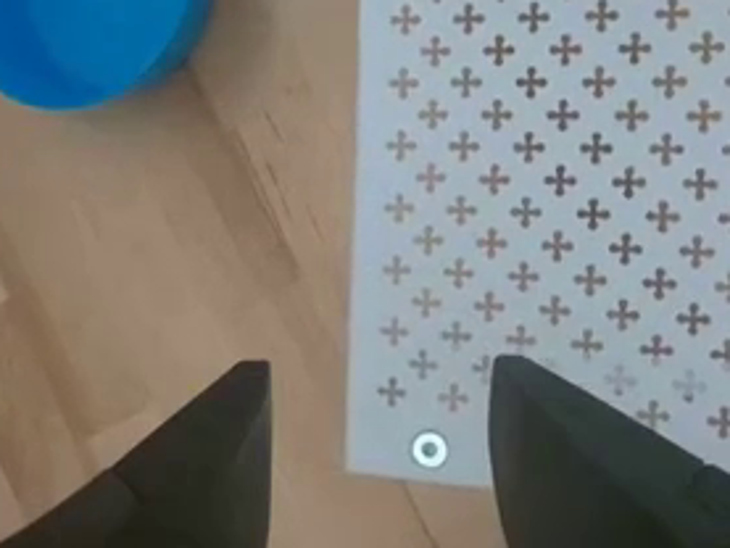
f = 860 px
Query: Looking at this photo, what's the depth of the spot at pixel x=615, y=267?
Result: Around 21.1 centimeters.
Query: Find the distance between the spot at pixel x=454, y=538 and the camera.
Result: 36.4 centimeters, roughly.
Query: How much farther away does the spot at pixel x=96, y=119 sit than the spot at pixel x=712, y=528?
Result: Approximately 32.4 centimeters.
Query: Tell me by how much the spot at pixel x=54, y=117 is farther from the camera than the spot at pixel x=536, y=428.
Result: The spot at pixel x=54, y=117 sits 30.4 centimeters further back.
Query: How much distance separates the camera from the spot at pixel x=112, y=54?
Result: Roughly 37.8 centimeters.
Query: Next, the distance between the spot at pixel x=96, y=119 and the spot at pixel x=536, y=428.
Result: Straight line: 34.4 centimeters.
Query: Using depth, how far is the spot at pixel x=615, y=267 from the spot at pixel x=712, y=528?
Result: ~15.1 centimeters
